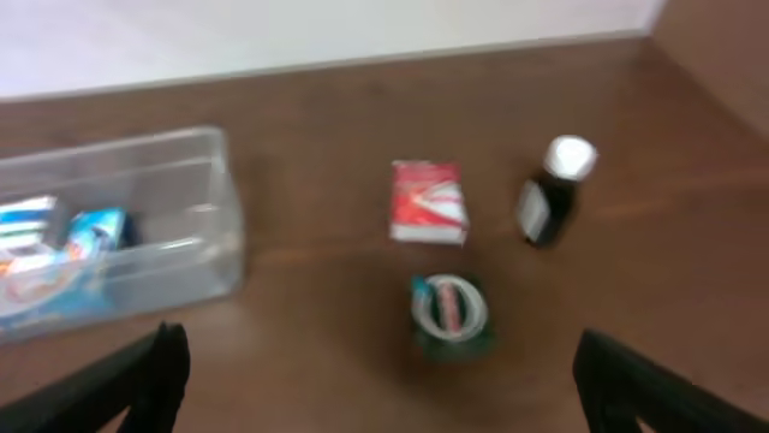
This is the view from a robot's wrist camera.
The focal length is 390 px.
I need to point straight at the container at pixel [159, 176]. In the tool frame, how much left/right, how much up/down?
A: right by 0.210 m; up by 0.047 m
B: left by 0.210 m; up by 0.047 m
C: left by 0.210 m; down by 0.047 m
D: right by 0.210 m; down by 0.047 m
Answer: C
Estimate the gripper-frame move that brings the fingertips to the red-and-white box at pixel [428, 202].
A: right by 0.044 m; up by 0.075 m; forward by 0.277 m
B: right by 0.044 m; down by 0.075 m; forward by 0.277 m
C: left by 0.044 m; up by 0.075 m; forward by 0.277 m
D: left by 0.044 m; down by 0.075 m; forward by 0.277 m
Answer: B
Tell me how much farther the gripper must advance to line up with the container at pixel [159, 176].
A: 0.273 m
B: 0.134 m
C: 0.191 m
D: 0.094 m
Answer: A
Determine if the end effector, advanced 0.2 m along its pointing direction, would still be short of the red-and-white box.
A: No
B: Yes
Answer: B
